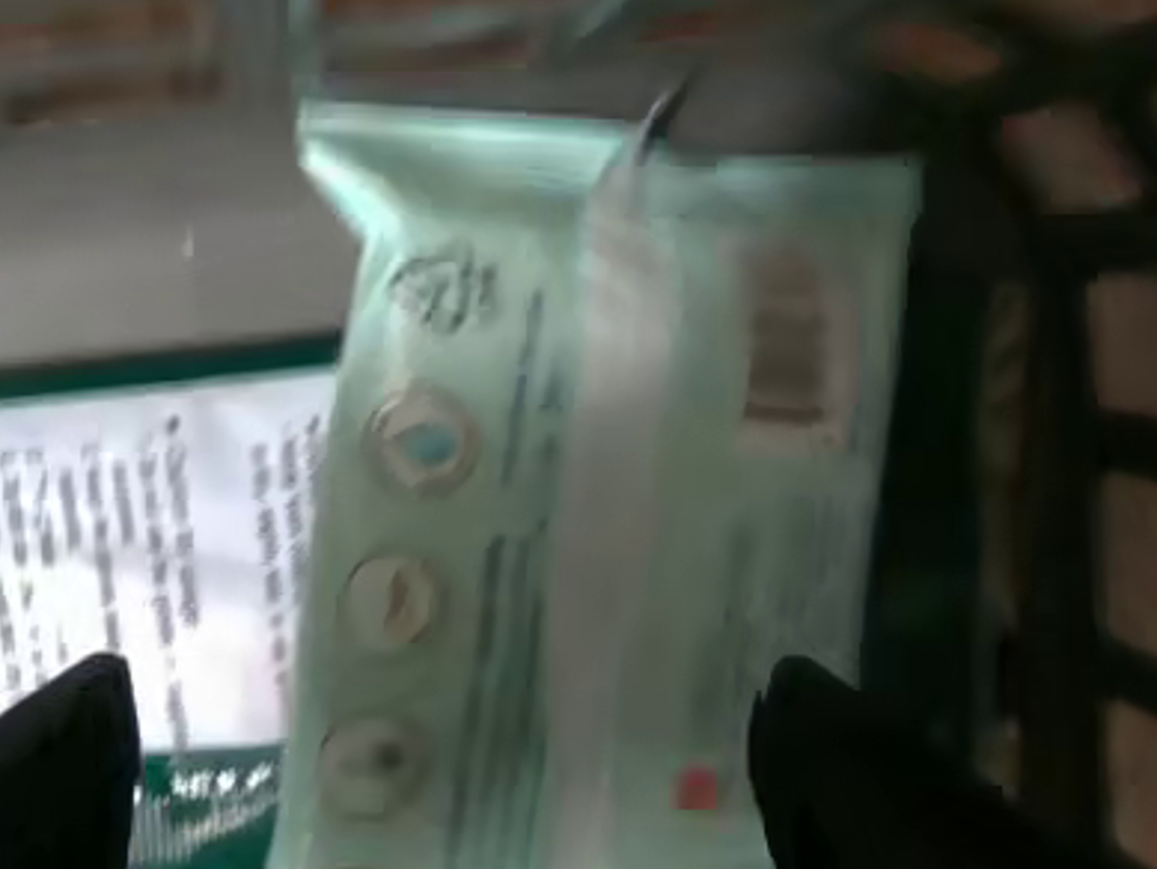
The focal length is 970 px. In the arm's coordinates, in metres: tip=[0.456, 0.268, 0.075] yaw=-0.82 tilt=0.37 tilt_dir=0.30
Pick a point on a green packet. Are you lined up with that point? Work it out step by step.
Green packet: at (584, 433)
Where the gripper would land: (404, 638)
Gap right in the image ≈ 0.020 m
Gap up in the image ≈ 0.023 m
Image right, in the arm's axes = (cos(yaw), sin(yaw)) = (cos(-0.82), sin(-0.82)) = (0.682, -0.731)
Image up, in the arm's axes = (-sin(yaw), cos(yaw)) = (0.731, 0.682)
Move = gap right * image right + gap up * image up = 0.020 * (0.682, -0.731) + 0.023 * (0.731, 0.682) = (0.030, 0.001) m
Target = tip + move = (0.456, 0.268) + (0.030, 0.001) = (0.486, 0.269) m
Distance to move = sqrt(0.030^2 + 0.001^2) = 0.030 m
Lined up (within 0.02 m)? 0.030 >= 0.02, so no
